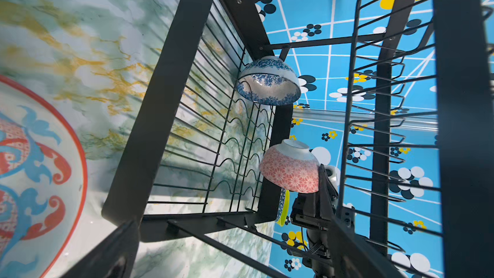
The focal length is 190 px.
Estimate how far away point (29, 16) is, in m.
0.13
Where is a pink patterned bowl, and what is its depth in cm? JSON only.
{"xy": [288, 165], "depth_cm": 33.4}
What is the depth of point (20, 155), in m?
0.12
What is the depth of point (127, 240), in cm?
8.8
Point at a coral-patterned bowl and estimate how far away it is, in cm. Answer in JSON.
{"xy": [14, 169], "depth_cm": 12.2}
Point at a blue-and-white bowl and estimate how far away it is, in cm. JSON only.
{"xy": [267, 83], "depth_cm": 38.0}
